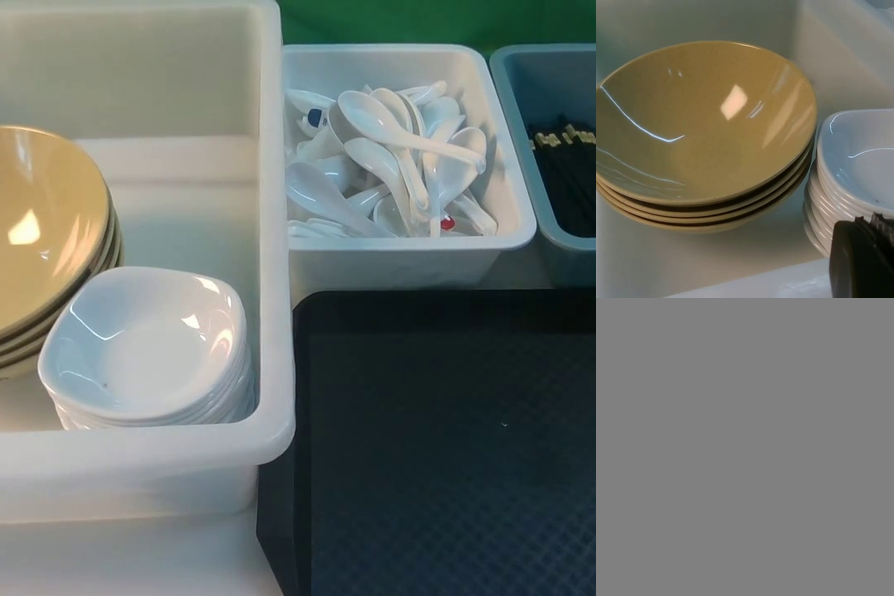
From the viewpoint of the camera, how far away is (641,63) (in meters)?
0.41

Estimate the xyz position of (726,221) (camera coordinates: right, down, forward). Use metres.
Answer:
(-0.015, 0.058, 0.298)

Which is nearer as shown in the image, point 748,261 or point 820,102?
point 748,261

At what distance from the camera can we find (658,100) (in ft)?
1.36

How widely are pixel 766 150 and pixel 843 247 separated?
0.28 meters

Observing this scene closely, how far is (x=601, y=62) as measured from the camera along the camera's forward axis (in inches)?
24.11

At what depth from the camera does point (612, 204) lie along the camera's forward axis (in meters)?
0.32

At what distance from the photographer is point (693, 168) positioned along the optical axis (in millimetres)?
389

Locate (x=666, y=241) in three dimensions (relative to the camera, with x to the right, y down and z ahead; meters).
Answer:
(-0.084, 0.099, 0.393)

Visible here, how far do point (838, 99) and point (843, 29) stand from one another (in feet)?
0.30

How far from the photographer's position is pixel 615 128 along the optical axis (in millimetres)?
369

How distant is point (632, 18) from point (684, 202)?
0.41 metres

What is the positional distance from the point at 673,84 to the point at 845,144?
204 millimetres

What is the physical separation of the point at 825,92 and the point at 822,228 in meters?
0.29

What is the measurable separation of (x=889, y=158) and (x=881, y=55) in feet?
0.53

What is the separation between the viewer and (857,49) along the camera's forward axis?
48.3 cm

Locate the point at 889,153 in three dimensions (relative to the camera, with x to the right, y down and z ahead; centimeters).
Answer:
(12.6, 0.4, 33.7)

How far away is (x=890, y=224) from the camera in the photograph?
0.11 m

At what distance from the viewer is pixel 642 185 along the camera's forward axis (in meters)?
0.34

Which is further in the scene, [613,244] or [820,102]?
[820,102]

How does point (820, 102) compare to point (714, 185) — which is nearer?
point (714, 185)
